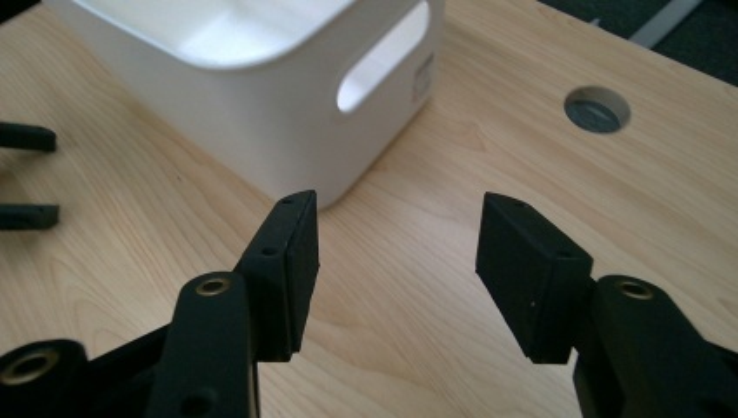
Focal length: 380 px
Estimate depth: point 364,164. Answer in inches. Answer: approx. 10.7 inches
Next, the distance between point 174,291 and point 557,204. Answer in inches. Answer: approx. 10.8 inches
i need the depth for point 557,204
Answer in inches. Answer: approx. 10.5 inches
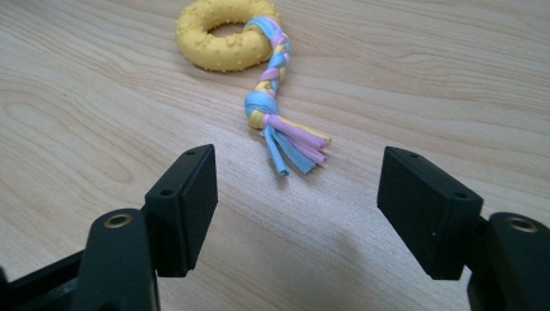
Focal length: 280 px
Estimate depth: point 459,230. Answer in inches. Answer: approx. 2.7 inches
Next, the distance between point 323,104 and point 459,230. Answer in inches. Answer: approx. 4.3 inches
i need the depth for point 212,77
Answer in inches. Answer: approx. 7.0 inches
